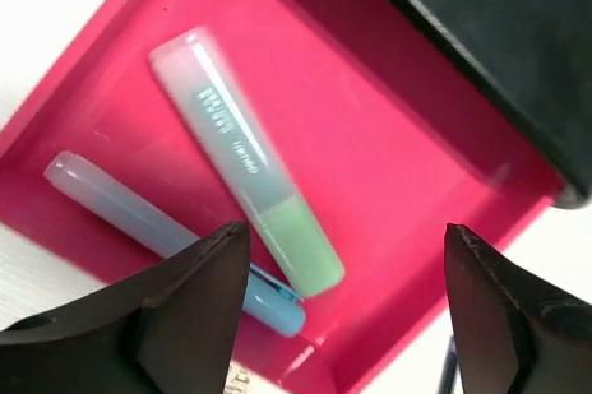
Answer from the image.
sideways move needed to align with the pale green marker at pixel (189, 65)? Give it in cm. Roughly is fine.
left 6 cm
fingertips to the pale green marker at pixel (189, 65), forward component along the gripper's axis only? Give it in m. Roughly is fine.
0.07 m
